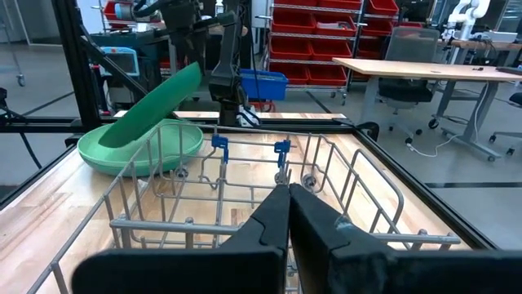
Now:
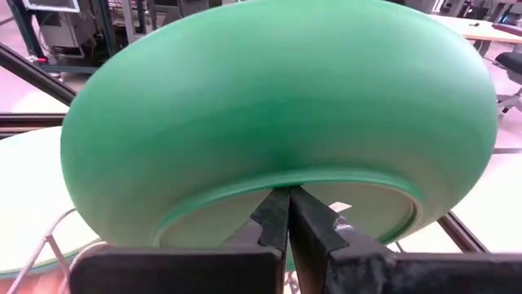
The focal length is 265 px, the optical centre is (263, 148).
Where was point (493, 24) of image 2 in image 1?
[496, 67]
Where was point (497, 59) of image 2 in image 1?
[511, 99]
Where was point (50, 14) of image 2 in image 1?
[117, 79]
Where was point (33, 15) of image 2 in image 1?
[105, 80]
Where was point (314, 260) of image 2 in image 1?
on the gripper
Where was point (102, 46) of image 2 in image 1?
hidden
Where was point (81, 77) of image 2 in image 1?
hidden
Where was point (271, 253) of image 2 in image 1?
on the gripper
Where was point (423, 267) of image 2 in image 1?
on the gripper
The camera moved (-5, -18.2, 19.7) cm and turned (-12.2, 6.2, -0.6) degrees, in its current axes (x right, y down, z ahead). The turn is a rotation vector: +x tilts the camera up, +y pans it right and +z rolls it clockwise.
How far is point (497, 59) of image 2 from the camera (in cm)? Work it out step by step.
In image 1: (511, 99)
Lens distortion: small
Without the rotation = (511, 99) rotated by (12.2, -6.2, 0.6) degrees = (475, 47)
Disparity in x = 475 − 497 = -22 px
Pixels from centre = 475 − 263 = 212 px
Depth = (focal length × move right − pixels from centre × move ahead) ÷ disparity = (265 × (-5) − 212 × 19.7) ÷ (-22) = (-1325 − 4176.4) ÷ (-22) = -5501.4 ÷ (-22) = 250.1 cm
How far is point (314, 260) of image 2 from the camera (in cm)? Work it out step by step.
In image 1: it moves with the camera, so can't triangulate
Depth ≈ 6.8 cm
